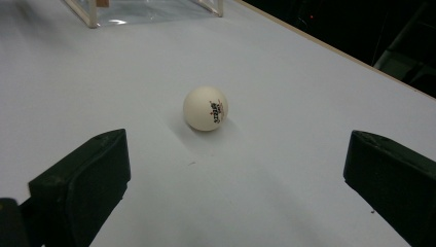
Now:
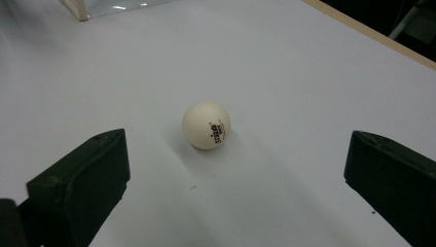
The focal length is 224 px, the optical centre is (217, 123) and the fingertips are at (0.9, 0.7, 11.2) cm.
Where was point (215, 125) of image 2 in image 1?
[215, 103]
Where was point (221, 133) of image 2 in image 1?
[220, 112]
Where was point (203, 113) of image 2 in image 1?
[203, 94]
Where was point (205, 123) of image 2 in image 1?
[206, 102]
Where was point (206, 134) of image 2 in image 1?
[205, 112]
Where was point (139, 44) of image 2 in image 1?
[143, 49]
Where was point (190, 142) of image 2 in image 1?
[189, 124]
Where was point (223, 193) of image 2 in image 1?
[220, 170]
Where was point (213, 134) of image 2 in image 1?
[212, 112]
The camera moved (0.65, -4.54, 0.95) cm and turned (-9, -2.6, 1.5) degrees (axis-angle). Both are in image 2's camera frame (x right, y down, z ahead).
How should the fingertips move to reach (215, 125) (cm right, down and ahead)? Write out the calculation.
In image 1: (215, 103)
Lens distortion: small
Corrected for the turn = (215, 103) rotated by (9, 2.6, -1.5) degrees = (224, 67)
Shift in y = 67 - 125 = -58 px
Pixels from centre = 67 - 123 = -56 px
Depth = (focal length * move down - pixels from centre * move ahead) / shift = (224 * (-4.54) - (-56) * 0.95) / (-58) = (-1016.96 - (-53.2)) / (-58) = -963.76 / (-58) = 16.6 cm
Right of the camera = (x - centre x) * depth / focal length = (215 - 217) * 16.6 / 224 = -0.1 cm
Down from the camera = (y - centre y) * depth / focal length = (125 - 123) * 16.6 / 224 = 0.1 cm
From the fingertips = (right, down, depth) - fingertips = (-0.1, 0.1, 16.6) - (0.9, 0.7, 11.2) = (-1.0, -0.6, 5.4) cm
Would the fingertips close on that exact spot? no
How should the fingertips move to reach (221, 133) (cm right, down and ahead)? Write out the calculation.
In image 1: (220, 112)
Lens distortion: small
Corrected for the turn = (220, 112) rotated by (9, 2.6, -1.5) degrees = (230, 76)
Shift in y = 76 - 133 = -57 px
Pixels from centre = 76 - 123 = -47 px
Depth = (focal length * move down - pixels from centre * move ahead) / shift = (224 * (-4.54) - (-47) * 0.95) / (-57) = (-1016.96 - (-44.65)) / (-57) = -972.31 / (-57) = 17.1 cm
Right of the camera = (x - centre x) * depth / focal length = (221 - 217) * 17.1 / 224 = 0.3 cm
Down from the camera = (y - centre y) * depth / focal length = (133 - 123) * 17.1 / 224 = 0.8 cm
From the fingertips = (right, down, depth) - fingertips = (0.3, 0.8, 17.1) - (0.9, 0.7, 11.2) = (-0.6, 0.1, 5.9) cm
Would the fingertips close on that exact spot? no
